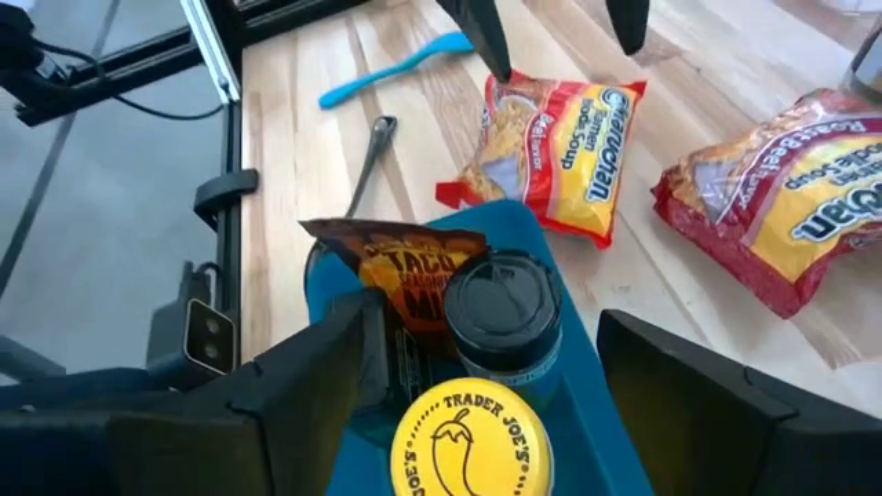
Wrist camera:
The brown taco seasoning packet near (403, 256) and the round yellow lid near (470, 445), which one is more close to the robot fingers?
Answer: The round yellow lid
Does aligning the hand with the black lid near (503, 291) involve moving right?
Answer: Yep
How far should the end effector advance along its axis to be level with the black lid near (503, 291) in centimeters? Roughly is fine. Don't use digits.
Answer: Six centimetres
